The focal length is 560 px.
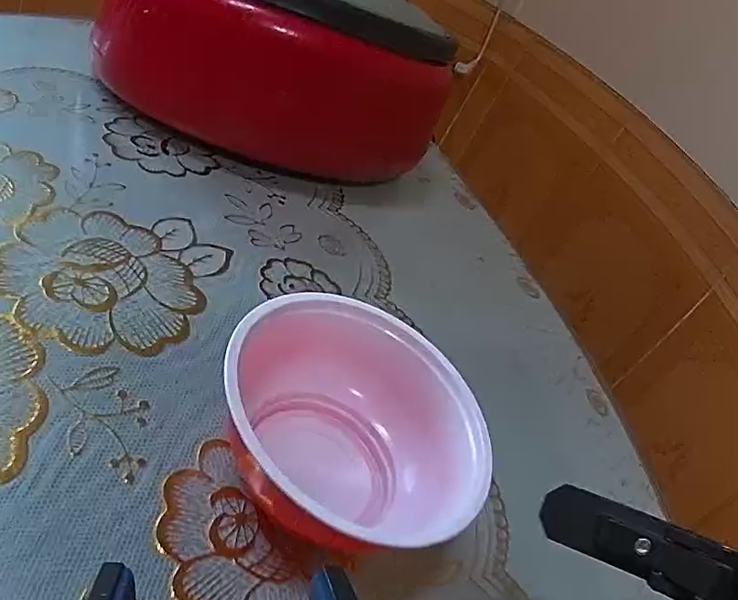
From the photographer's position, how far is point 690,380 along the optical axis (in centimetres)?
100.1

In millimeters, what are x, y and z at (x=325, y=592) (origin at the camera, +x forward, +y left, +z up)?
(97, 7, -55)

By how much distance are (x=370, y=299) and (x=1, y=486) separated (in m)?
0.253

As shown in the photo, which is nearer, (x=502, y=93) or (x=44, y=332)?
(x=44, y=332)

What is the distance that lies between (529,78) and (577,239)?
46.0 centimetres

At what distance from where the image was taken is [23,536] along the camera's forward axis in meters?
0.160

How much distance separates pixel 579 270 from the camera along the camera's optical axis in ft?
4.131

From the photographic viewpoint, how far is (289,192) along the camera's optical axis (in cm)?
42.4

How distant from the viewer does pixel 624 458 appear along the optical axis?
409 mm

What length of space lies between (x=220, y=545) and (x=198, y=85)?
322mm

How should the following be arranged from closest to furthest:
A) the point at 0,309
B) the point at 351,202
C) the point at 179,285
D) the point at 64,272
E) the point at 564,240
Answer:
the point at 0,309
the point at 64,272
the point at 179,285
the point at 351,202
the point at 564,240

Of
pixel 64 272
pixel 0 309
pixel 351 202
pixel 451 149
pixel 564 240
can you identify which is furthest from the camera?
pixel 451 149

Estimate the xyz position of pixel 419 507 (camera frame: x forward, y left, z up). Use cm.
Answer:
(22.1, -2.3, -8.3)

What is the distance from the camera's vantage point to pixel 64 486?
18.3 cm

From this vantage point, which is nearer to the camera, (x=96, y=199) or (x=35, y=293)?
(x=35, y=293)

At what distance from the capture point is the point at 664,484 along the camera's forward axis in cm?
100.6

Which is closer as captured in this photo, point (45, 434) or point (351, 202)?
point (45, 434)

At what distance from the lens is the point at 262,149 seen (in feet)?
1.351

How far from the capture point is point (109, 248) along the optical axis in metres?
0.289

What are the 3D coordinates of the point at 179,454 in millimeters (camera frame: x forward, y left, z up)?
(220, 79, -64)

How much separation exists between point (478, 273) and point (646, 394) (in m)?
0.804

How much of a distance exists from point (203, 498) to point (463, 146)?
4.989 ft
